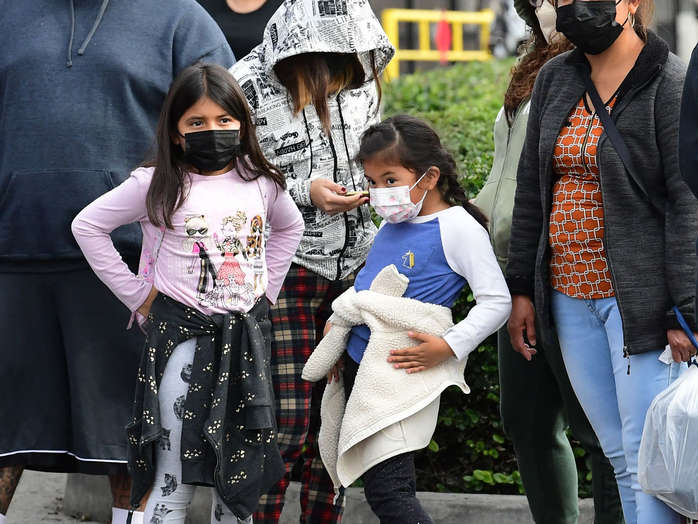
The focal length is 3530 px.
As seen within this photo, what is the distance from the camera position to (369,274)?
431 inches

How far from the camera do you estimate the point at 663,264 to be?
10342 millimetres

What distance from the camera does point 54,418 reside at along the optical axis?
12.3m

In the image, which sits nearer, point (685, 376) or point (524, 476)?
point (685, 376)

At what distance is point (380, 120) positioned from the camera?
445 inches

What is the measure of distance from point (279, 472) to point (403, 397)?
45cm

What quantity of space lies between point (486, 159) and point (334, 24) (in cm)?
388

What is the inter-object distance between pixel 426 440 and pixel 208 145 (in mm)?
1114

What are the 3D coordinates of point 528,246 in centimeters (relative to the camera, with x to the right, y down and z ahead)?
(56, -5, 1107)

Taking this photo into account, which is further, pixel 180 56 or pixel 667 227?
pixel 180 56

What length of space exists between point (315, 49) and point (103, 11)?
1.41 m

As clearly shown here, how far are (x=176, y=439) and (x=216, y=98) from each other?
1.03 metres

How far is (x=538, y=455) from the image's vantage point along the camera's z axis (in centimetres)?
1148

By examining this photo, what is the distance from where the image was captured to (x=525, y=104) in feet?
38.4

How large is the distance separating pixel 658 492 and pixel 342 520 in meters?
3.43

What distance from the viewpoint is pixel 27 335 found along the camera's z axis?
12.3 metres

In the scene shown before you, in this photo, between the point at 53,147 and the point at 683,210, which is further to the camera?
the point at 53,147

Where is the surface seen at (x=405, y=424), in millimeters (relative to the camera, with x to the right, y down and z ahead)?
(170, 487, 10602)

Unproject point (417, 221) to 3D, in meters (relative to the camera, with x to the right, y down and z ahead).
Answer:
(0.21, -0.12, 10.88)

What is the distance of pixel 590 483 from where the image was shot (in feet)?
44.5

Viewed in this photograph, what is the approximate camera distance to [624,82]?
1055cm
